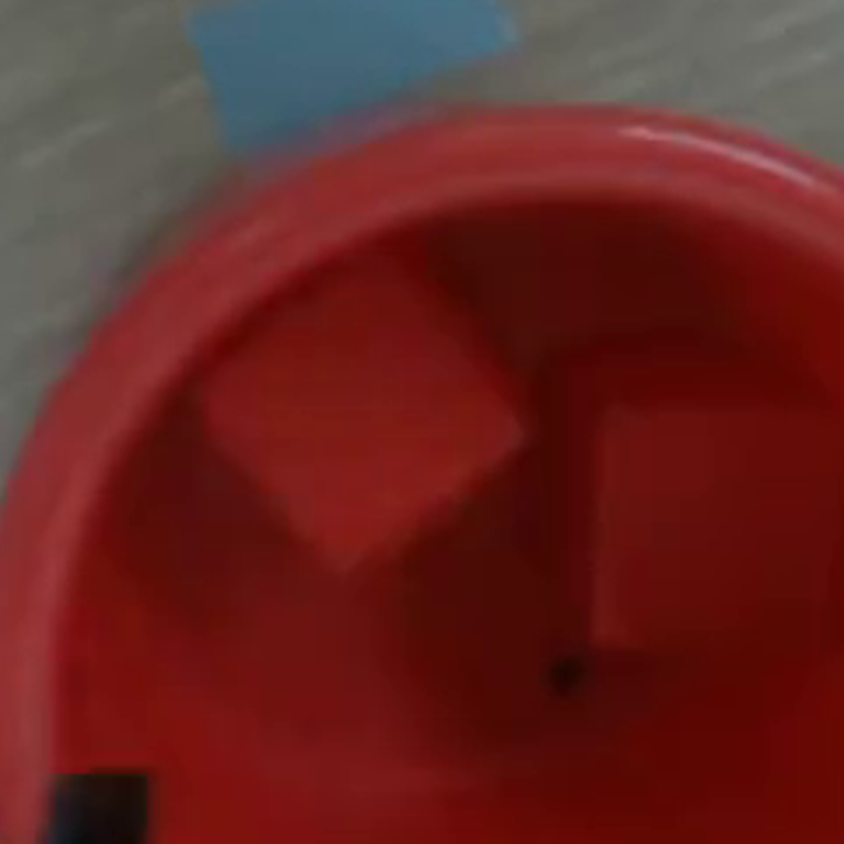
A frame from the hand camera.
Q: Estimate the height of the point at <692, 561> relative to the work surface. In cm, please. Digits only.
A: 2.9
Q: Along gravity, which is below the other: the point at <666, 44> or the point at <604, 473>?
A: point at <666, 44>
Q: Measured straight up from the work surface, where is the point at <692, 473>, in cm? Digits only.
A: 3.0
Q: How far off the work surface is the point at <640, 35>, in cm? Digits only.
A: 0.0
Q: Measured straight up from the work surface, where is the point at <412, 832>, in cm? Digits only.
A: 1.7
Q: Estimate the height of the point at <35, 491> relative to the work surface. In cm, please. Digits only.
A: 7.4
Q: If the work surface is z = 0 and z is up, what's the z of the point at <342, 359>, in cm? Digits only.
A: 2.5
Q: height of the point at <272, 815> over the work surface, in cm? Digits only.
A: 2.3
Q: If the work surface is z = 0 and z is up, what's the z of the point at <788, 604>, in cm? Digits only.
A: 2.8
